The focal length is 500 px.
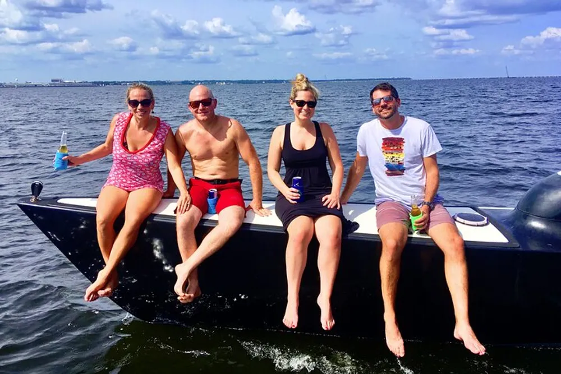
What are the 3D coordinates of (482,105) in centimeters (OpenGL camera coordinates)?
(1618, 657, -3988)

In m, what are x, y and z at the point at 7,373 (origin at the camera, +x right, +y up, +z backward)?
(-2.65, -1.81, -4.82)

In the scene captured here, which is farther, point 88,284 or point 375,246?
point 88,284

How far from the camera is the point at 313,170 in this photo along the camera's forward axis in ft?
15.7

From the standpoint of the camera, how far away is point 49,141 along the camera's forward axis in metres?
21.1

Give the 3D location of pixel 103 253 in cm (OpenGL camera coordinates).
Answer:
(-174, -65, -488)

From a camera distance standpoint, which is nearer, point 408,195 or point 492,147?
point 408,195

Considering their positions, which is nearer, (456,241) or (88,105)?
(456,241)

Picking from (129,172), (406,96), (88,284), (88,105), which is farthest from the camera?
(406,96)

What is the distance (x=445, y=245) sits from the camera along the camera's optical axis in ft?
13.6

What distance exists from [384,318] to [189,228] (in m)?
1.92

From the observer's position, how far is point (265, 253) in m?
4.62

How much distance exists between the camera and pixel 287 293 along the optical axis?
4.84 m

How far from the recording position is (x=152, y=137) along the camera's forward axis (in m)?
4.91

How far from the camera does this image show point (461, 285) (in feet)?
13.4

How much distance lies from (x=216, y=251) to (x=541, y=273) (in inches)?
111

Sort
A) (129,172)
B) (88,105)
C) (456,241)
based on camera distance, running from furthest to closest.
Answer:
(88,105)
(129,172)
(456,241)

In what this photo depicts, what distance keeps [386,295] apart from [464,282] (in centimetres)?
64

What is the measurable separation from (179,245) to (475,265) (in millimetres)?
2626

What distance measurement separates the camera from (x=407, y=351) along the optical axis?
483 cm

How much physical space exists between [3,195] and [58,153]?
7707 mm

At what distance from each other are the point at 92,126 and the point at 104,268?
79.9 feet

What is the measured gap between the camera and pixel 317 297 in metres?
4.67
